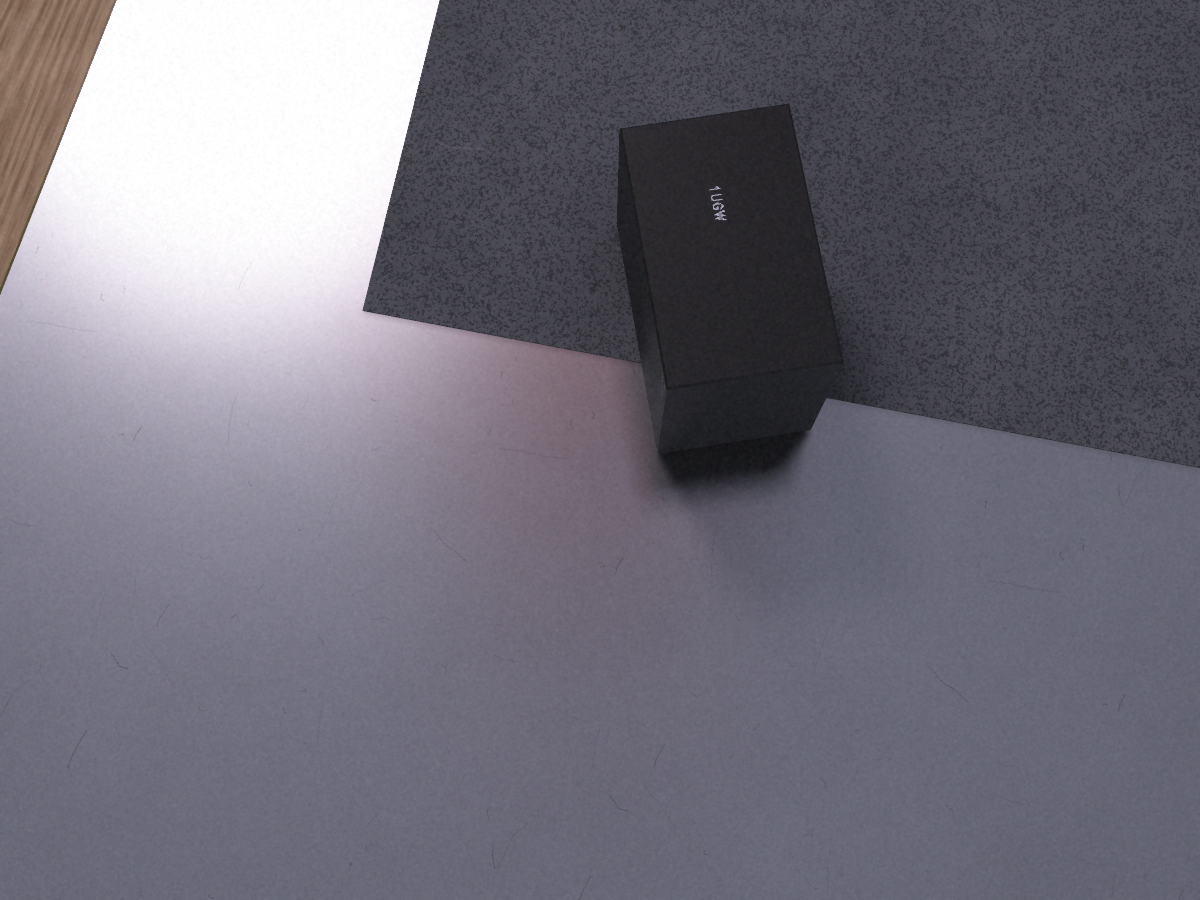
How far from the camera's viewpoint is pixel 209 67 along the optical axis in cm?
65.3

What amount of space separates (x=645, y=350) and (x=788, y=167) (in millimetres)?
88

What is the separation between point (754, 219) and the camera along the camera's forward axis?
542 millimetres

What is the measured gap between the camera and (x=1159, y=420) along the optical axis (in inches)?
24.19

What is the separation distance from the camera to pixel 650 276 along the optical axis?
537mm

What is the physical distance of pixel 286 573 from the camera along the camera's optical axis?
23.63 inches

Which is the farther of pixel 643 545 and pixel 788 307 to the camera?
pixel 643 545

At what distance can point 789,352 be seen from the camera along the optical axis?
1.738ft

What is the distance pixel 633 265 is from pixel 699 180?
0.050m

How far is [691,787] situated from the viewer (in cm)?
58.0

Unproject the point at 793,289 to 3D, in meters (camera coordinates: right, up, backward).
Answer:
(0.066, 0.055, -0.535)

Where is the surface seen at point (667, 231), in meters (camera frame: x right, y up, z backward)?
(0.023, 0.075, -0.541)

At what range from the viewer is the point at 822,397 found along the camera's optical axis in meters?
0.568

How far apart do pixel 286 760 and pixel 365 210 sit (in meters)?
0.220

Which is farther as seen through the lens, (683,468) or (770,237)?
(683,468)

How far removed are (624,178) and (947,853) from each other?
0.271m

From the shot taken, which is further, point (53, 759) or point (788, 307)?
point (53, 759)
